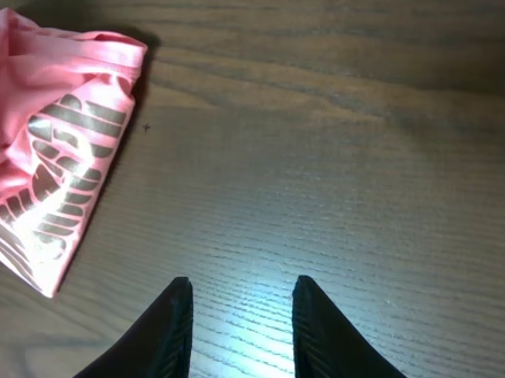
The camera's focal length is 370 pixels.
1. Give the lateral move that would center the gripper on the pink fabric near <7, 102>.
Lining my fingers up with the pink fabric near <7, 102> takes a sideways move of 18.0 centimeters left.
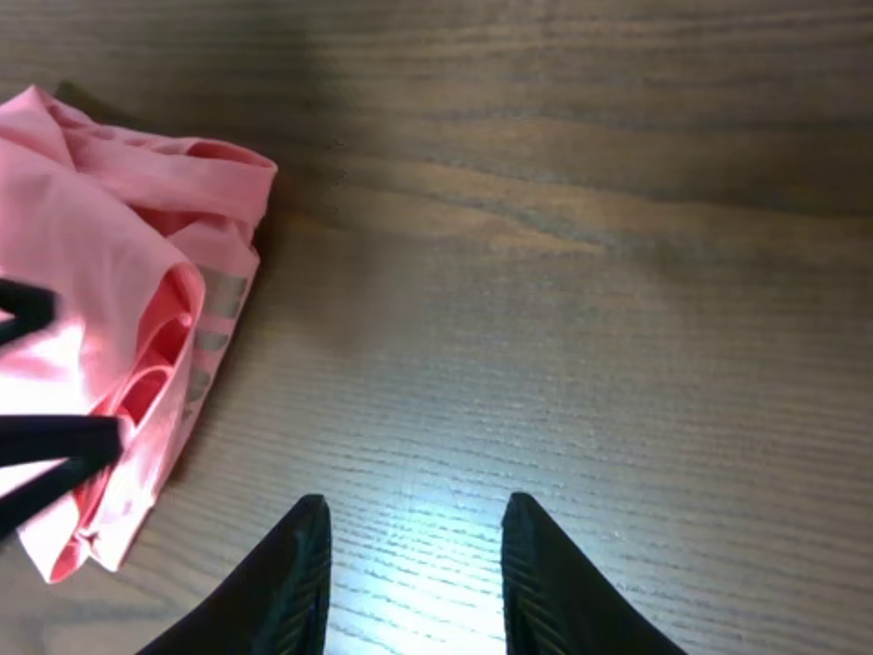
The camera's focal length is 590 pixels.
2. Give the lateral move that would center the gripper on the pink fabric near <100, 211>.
Lining my fingers up with the pink fabric near <100, 211> takes a sideways move of 11.8 centimeters left.
